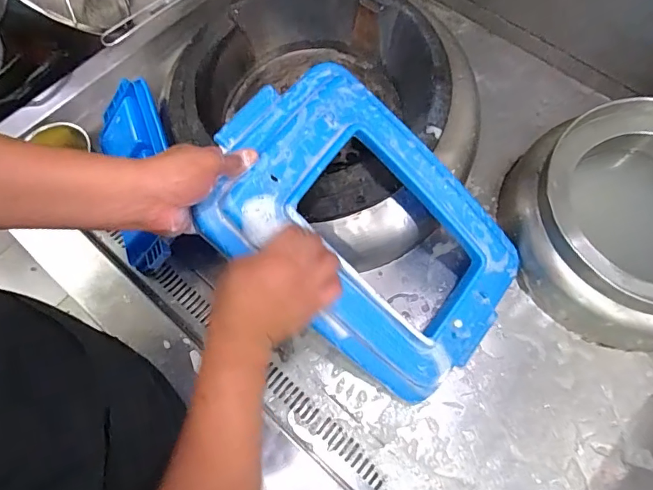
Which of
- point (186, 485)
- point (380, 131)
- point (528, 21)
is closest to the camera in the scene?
point (186, 485)

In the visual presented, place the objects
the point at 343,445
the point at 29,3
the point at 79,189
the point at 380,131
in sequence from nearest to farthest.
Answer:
the point at 79,189
the point at 380,131
the point at 343,445
the point at 29,3

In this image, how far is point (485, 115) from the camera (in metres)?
0.835

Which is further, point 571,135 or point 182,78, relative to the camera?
point 182,78

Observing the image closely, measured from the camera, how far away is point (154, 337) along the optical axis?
634 mm

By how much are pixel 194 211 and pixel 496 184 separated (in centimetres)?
52.6

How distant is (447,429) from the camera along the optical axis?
2.093 feet

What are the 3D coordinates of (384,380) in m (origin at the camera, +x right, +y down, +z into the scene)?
(0.078, 0.181, 0.597)

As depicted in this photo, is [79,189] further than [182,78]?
No

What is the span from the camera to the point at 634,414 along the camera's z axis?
0.632 metres

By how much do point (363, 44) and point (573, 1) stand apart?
0.426 m

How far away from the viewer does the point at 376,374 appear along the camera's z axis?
0.594 meters

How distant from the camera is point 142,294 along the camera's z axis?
2.179 feet

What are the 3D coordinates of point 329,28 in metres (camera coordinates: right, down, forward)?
(0.006, -0.394, 0.811)

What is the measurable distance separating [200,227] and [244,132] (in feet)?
0.412

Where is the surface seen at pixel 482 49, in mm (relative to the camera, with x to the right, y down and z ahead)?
(315, -393, 898)

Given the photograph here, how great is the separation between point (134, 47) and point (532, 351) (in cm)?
91.1

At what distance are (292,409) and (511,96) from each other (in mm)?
693

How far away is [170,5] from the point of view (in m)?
0.846

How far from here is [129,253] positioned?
0.720 m

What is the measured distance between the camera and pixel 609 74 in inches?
33.85

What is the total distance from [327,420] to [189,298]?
293mm

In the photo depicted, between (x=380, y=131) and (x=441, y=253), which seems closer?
(x=380, y=131)
